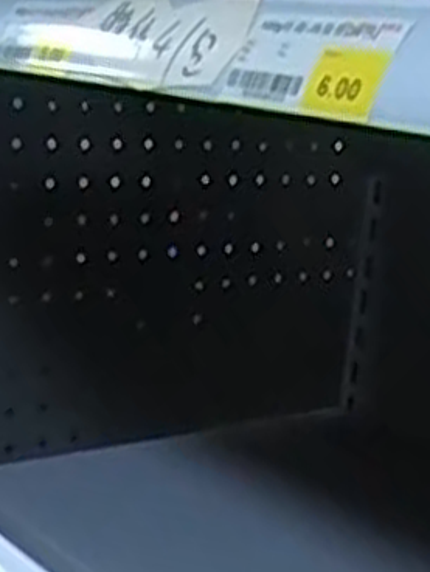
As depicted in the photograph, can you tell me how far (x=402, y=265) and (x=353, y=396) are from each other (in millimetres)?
101

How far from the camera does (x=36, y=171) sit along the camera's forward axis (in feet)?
2.323

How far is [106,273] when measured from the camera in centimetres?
75.1

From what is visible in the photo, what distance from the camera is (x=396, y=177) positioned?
731 mm

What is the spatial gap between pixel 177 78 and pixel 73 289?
39.5 cm

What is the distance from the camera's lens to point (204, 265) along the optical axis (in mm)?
786

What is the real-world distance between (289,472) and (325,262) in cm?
22.0

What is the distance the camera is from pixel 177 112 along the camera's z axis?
0.758 m

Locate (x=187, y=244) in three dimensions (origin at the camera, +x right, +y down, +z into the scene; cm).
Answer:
(-2.0, -2.9, 77.6)

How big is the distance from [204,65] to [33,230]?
1.234 feet

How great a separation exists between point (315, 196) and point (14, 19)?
427mm

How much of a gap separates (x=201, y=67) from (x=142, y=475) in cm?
33.1

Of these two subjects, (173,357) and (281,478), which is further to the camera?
(173,357)

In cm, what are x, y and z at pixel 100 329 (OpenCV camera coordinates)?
(-7.7, 2.9, 75.0)

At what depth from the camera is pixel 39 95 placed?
2.230 ft

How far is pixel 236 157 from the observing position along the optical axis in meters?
0.798

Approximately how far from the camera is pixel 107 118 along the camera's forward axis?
28.29 inches

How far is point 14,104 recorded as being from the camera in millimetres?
675

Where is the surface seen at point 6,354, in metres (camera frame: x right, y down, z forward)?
(-0.135, 0.044, 0.717)
